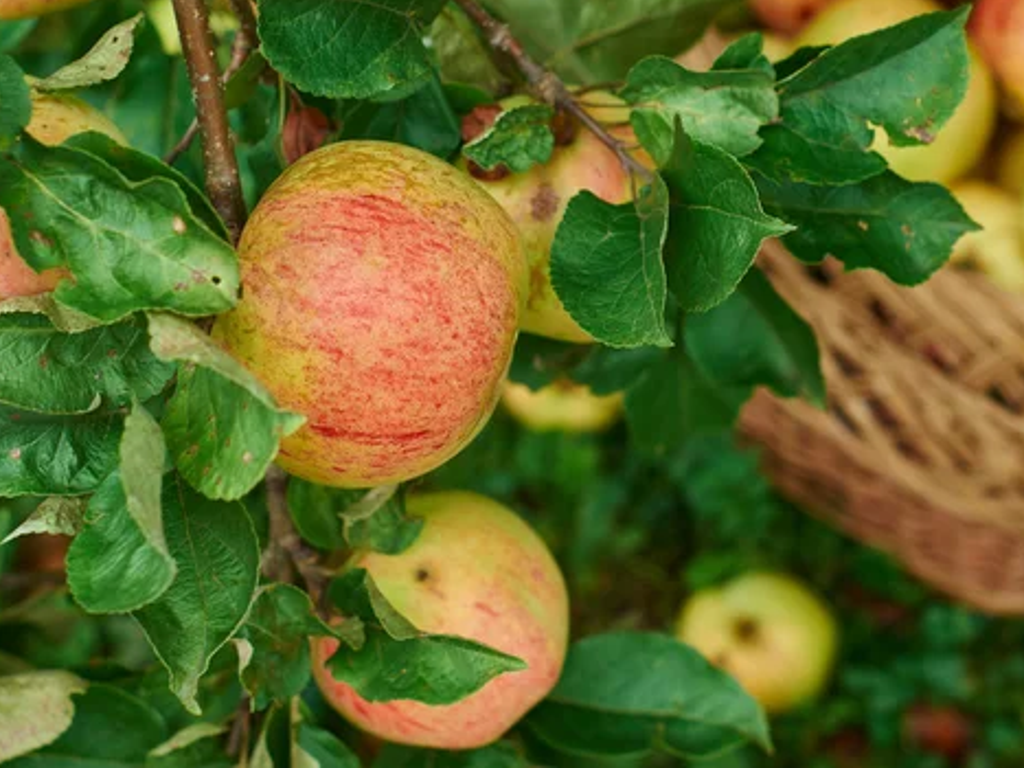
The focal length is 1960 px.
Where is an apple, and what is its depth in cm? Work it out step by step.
Location: (378, 308)
Endpoints: (378, 145), (378, 483)
Size in the image = 483 - 145 = 338 px
Physical size ≈ 7.0 cm
Depth = focal length * physical size / size in the image = 1960 * 7.0 / 338 = 40.6 cm
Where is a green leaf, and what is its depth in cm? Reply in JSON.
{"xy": [112, 235], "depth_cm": 37.5}
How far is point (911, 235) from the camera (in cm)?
47.9
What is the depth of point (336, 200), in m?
0.406
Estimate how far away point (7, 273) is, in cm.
40.4
